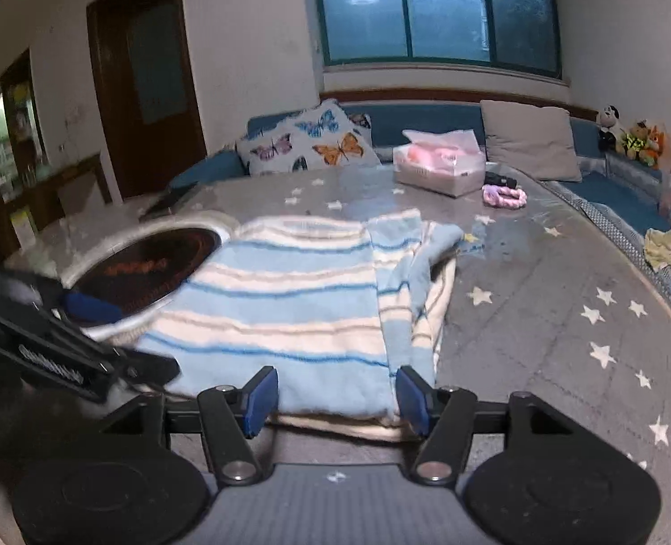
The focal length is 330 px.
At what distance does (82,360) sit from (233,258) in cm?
17.7

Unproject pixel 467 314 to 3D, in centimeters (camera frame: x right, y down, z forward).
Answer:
(9.8, 3.0, 23.4)

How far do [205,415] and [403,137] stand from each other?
1.930m

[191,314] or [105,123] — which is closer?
[191,314]

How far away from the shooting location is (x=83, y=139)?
6.427ft

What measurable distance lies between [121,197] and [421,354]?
2816mm

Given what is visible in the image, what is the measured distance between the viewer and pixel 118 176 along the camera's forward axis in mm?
2155

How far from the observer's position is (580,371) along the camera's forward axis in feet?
0.555

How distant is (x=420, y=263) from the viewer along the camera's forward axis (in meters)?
0.228

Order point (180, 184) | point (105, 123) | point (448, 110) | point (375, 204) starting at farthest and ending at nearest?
point (105, 123) > point (448, 110) > point (180, 184) > point (375, 204)

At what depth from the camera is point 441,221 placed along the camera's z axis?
1.229 ft

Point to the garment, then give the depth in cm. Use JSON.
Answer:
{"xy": [287, 314], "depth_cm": 22.8}

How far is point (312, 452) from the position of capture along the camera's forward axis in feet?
0.506

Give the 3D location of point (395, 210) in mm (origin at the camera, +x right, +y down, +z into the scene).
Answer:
(77, -80, 417)

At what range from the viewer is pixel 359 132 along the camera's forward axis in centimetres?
168.3

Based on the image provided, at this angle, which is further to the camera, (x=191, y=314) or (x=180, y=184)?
(x=180, y=184)

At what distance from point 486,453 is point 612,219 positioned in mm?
1512

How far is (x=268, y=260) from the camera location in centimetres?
29.0
